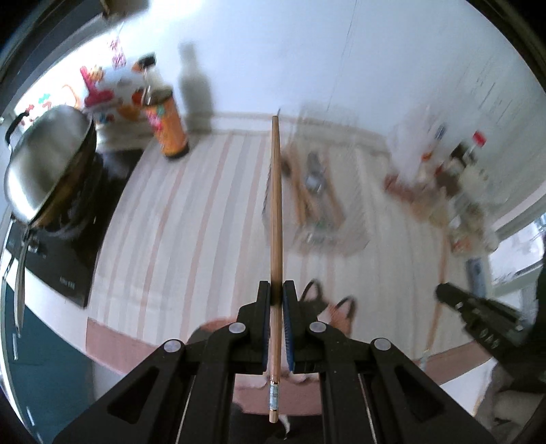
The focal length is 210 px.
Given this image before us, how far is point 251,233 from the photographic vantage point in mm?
335

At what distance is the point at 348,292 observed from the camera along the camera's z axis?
12.14 inches

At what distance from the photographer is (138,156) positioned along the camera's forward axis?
0.380 meters

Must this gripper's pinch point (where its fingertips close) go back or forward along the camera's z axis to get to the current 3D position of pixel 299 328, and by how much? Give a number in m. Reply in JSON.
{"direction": "back", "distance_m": 0.051}

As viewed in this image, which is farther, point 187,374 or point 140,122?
point 140,122

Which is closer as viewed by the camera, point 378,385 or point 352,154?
point 378,385

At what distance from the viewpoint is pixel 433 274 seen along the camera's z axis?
335 millimetres

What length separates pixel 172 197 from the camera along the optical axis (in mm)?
349

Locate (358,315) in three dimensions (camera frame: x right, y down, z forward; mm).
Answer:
(122, 129, 293)

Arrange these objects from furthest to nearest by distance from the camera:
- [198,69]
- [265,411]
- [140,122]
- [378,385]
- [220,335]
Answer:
[140,122], [198,69], [265,411], [220,335], [378,385]

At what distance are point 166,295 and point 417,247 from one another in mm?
468

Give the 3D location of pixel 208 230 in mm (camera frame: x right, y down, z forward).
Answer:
(-121, -4, 329)

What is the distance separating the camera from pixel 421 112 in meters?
0.285

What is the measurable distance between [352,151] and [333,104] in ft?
0.400

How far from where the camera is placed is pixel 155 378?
48 mm

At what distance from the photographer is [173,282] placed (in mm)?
286

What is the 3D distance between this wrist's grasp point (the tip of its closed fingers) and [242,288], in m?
0.181

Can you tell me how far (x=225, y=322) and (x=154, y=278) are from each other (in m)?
0.135

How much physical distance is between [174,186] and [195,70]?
232 millimetres

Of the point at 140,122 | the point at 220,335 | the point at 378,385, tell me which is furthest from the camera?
the point at 140,122

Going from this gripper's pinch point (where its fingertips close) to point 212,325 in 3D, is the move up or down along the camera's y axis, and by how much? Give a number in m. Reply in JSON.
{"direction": "down", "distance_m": 0.098}

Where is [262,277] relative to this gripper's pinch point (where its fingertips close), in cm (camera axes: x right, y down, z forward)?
(-2.7, 3.2, 17.5)

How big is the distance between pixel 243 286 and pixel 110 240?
0.914 feet

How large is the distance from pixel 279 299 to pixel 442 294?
8.14 inches

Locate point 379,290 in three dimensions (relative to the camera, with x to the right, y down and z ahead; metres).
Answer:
(0.168, 0.098, 0.314)

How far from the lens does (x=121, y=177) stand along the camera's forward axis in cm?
35.3

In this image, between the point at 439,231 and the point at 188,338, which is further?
the point at 439,231
